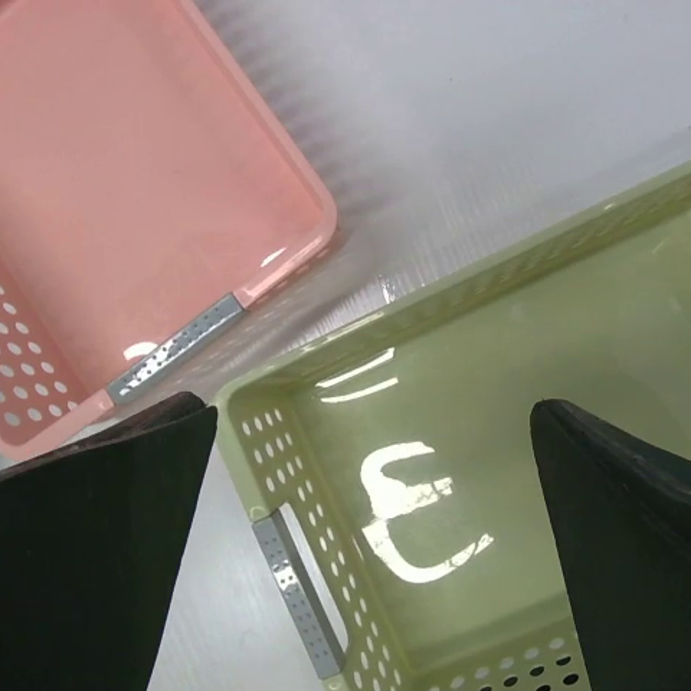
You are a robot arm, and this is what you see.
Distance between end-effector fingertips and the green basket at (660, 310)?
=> about 9.7in
